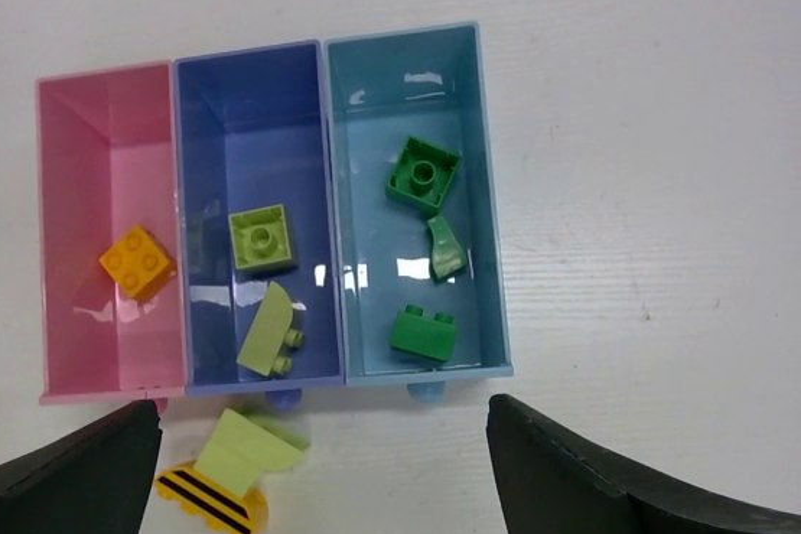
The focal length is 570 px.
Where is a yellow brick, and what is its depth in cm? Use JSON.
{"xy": [139, 264], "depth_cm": 32.8}
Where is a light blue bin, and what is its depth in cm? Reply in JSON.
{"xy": [414, 81], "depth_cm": 31.0}
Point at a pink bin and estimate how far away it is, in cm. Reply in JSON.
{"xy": [113, 348], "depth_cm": 34.1}
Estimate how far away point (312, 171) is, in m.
0.340
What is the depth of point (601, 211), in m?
0.323
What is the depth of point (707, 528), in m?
0.062
